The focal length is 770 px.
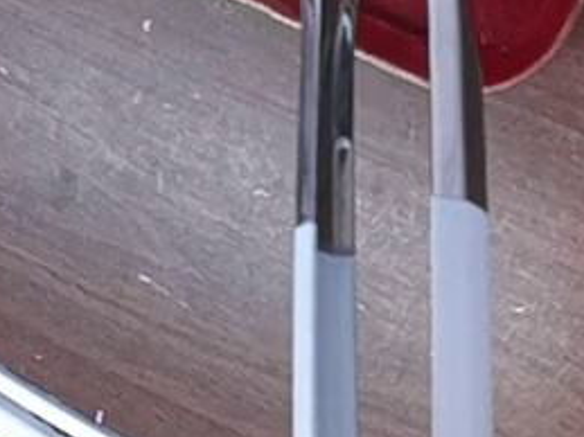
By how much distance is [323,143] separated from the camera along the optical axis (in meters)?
0.099

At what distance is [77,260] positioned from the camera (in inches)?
10.67

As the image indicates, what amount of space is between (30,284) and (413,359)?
0.145 m

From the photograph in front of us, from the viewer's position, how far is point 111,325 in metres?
0.276

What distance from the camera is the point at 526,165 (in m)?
0.215

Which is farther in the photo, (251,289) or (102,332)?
(102,332)

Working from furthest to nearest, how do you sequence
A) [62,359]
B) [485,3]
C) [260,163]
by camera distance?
[62,359] > [260,163] > [485,3]

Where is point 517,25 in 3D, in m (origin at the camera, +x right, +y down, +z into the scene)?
(0.062, -0.053, 0.201)

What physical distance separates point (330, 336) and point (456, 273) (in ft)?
0.056

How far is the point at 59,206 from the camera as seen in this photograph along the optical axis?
0.266m

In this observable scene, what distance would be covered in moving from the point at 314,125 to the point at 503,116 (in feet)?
0.417

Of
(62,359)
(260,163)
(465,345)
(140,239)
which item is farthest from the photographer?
(62,359)

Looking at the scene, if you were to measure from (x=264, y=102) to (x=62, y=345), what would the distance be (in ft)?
0.424

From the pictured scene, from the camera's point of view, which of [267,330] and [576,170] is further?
[267,330]

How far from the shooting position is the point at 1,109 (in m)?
0.262

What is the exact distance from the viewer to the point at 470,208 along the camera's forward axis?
0.307ft

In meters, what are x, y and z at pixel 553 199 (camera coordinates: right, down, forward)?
(0.076, -0.005, 0.216)

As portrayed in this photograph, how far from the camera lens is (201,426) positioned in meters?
0.278

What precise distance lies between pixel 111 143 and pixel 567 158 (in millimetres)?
146

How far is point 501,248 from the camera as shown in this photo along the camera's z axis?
0.225 m

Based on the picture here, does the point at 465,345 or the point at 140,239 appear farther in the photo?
the point at 140,239

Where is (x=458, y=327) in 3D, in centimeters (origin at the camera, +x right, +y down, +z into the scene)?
(2.0, 1.3, 9.0)

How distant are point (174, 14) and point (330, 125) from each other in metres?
0.147
